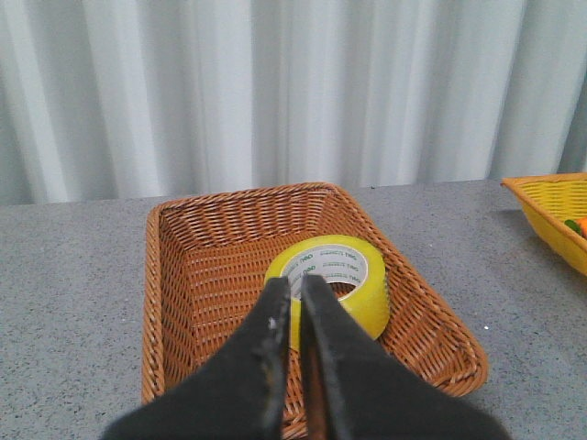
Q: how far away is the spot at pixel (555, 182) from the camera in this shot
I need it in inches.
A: ~24.2 inches
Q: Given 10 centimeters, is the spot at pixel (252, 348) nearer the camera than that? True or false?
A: true
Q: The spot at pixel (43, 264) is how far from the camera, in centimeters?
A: ~53.0 centimeters
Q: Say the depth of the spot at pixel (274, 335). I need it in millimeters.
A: ~82 millimeters
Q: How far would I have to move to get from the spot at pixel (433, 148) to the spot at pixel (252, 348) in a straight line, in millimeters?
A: ~747 millimeters
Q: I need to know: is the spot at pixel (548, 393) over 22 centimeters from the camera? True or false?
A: true
